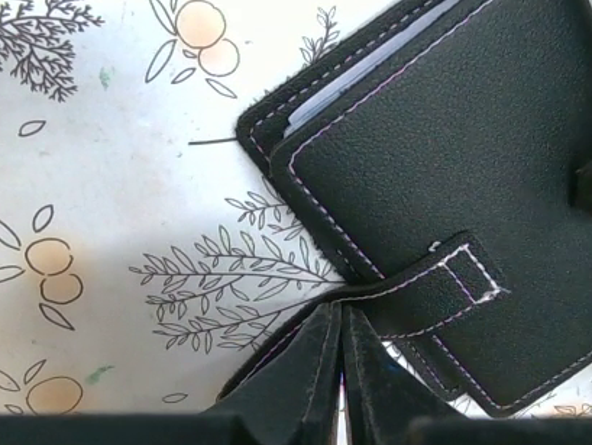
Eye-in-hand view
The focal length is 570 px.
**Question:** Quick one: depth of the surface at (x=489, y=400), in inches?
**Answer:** About 5.9 inches

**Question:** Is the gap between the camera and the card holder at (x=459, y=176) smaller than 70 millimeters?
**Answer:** Nope

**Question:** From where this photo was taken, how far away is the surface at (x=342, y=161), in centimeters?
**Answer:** About 12.2 centimeters

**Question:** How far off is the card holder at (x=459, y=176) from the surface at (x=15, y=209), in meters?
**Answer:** About 0.097 meters

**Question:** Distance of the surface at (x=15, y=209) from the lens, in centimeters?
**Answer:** About 12.7 centimeters

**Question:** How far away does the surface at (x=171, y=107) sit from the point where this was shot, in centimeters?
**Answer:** About 12.7 centimeters

